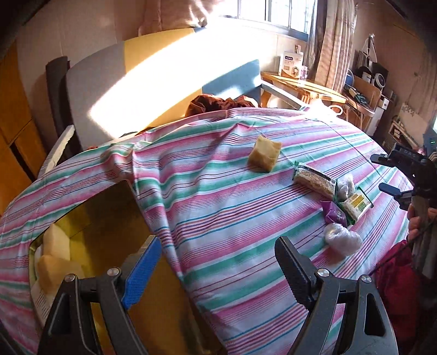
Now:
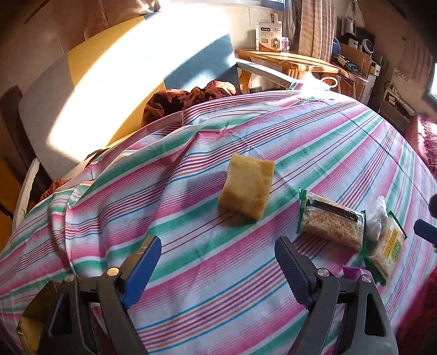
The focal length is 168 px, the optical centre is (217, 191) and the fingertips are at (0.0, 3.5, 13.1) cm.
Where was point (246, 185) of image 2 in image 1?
[266, 150]
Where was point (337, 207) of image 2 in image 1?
[317, 171]
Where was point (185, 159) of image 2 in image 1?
[229, 135]
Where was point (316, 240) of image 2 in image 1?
[304, 188]
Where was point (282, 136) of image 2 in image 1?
[288, 136]
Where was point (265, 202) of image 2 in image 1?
[274, 163]
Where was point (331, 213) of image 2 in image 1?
[313, 173]
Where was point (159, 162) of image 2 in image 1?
[211, 135]
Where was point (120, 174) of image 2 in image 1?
[183, 136]
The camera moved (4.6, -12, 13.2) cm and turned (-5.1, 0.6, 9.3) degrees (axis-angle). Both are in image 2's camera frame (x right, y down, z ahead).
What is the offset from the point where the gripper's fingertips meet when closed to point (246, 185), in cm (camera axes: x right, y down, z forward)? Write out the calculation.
Match in image 1: (266, 150)
Lens distortion: small
Corrected for the turn = (266, 150) rotated by (5.1, -0.6, -9.3) degrees = (257, 126)
Disparity in y = 126 - 185 = -59 px
Pixels from centre = 126 - 191 = -65 px
Depth = (focal length × move down - pixels from centre × move ahead) / disparity = (168 × (-12) - (-65) × 13.2) / (-59) = (-2016 - (-858)) / (-59) = -1158 / (-59) = 19.6 cm
Right of the camera = (x - centre x) × depth / focal length = (246 - 217) × 19.6 / 168 = 3.4 cm
Down from the camera = (y - centre y) × depth / focal length = (185 - 191) × 19.6 / 168 = -0.7 cm
From the fingertips = (right, down, depth) - fingertips = (3.4, -0.7, 19.6) - (0.0, 3.5, 13.1) = (3.4, -4.2, 6.5) cm
If I closed now, would that point be between the fingertips? no
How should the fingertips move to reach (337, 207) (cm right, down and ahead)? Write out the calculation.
Match in image 1: (317, 171)
Lens distortion: too large to triangulate
Depth ≈ 16.5 cm
Right of the camera ≈ 14.6 cm
Down from the camera ≈ 2.0 cm
From the fingertips = (right, down, depth) - fingertips = (14.6, 2.0, 16.5) - (0.0, 3.5, 13.1) = (14.6, -1.5, 3.4) cm
If I closed now, would that point be between the fingertips? no
